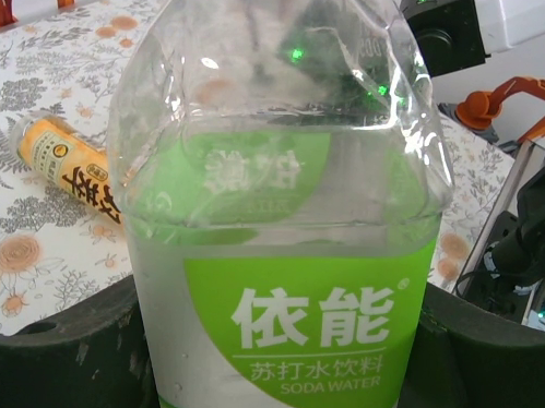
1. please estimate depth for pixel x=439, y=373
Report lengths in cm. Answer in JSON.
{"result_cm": 7.1}
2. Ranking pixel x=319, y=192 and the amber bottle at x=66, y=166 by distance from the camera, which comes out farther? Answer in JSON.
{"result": "amber bottle at x=66, y=166"}
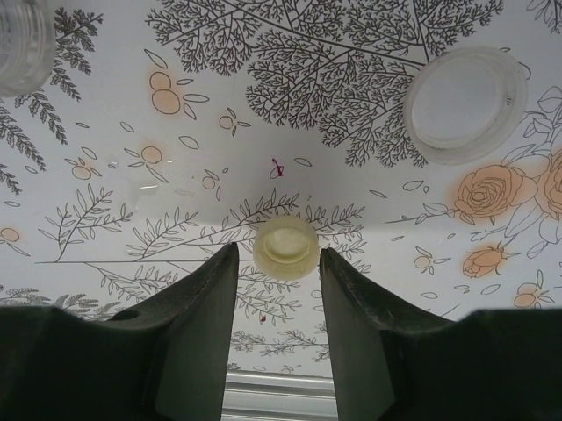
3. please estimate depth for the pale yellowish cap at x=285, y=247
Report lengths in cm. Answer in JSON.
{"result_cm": 16.4}
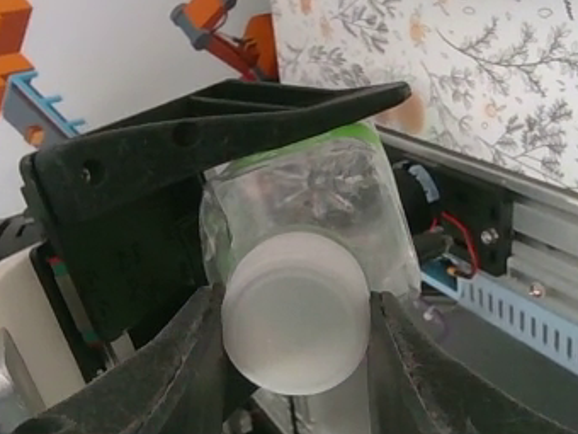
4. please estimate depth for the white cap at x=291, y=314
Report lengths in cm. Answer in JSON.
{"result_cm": 14.0}
